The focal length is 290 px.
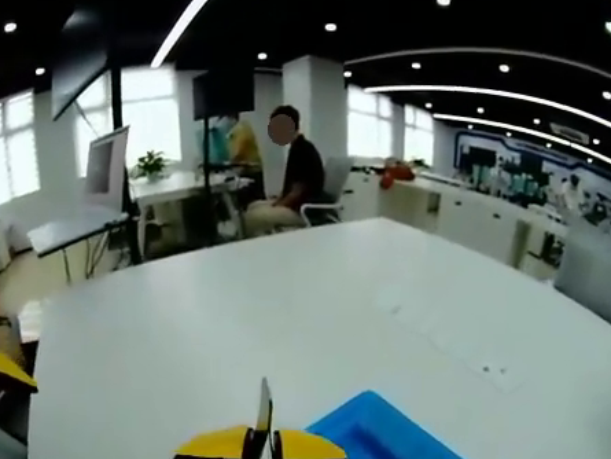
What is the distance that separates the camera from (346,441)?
0.231m

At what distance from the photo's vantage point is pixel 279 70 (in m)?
4.429

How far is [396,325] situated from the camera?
448mm

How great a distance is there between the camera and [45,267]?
232.3cm

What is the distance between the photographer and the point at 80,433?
0.604ft

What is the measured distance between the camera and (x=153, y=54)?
10.604 feet

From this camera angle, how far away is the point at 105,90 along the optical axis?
10.017 feet

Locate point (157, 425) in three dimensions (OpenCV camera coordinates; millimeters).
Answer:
(-154, 205, 226)

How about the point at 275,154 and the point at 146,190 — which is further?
the point at 275,154

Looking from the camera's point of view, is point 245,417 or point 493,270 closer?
point 245,417

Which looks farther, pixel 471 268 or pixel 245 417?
pixel 471 268

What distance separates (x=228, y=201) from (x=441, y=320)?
200.9 cm

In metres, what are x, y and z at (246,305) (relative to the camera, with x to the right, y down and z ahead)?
(-0.102, 0.132, 0.484)

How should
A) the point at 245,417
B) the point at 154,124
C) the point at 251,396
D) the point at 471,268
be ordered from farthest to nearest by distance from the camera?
the point at 154,124
the point at 471,268
the point at 251,396
the point at 245,417

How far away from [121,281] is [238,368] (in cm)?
39.7

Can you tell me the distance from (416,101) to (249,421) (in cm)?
672.4

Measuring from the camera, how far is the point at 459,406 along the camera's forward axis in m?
0.278

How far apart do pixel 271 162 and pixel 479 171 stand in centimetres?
370.9

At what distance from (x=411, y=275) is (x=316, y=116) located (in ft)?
11.776

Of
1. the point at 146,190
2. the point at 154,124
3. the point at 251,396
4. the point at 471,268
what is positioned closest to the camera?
the point at 251,396

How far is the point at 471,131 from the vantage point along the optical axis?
5.634m

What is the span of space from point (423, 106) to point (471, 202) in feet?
15.202

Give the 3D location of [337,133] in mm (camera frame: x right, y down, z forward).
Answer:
(491, -1414, 4116)
